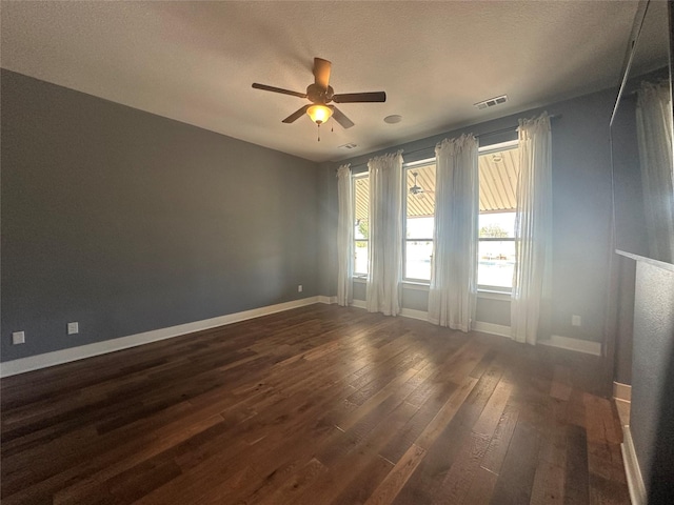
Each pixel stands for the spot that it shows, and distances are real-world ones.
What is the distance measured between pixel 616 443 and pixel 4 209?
5.18 meters

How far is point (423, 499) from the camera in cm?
118

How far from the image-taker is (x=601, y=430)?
161 centimetres

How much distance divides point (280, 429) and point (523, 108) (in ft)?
14.1

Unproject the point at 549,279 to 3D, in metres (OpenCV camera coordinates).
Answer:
(2.53, 0.32, 2.95)

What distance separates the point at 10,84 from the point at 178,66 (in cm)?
163

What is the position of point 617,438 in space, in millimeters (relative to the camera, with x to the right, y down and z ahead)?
(1755, 1162, 1548)

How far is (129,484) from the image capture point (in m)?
1.27

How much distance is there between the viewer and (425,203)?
4219 mm

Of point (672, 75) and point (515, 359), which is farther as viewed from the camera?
point (515, 359)

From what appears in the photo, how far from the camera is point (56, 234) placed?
261 cm

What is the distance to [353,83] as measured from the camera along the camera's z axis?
257 centimetres

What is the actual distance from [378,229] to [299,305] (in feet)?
7.18

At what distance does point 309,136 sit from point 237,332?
3161mm

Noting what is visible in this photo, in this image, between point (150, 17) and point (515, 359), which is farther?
point (515, 359)

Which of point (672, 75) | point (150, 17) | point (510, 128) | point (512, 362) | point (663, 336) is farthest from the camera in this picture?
point (510, 128)

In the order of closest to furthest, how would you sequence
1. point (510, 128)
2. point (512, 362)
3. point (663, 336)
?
point (663, 336)
point (512, 362)
point (510, 128)

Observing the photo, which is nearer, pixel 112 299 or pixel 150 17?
pixel 150 17

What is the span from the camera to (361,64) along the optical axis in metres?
2.31

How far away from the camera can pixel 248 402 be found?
76.3 inches

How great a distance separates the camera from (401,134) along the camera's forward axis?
3.88m

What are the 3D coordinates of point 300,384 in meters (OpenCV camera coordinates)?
(-0.32, 1.16, 2.17)

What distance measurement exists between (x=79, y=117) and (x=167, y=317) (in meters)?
2.51
